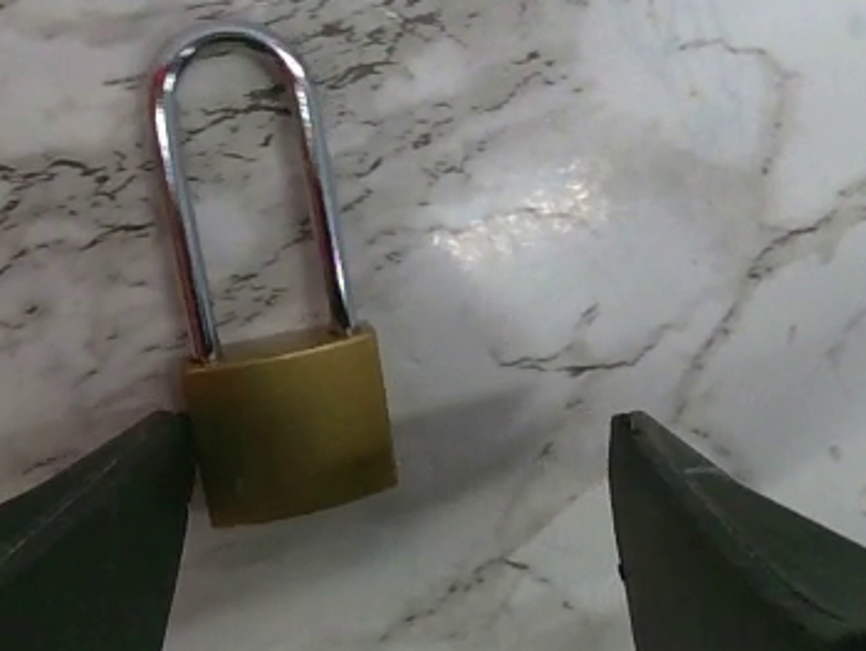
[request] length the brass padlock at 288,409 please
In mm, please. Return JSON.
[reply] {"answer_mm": 74}
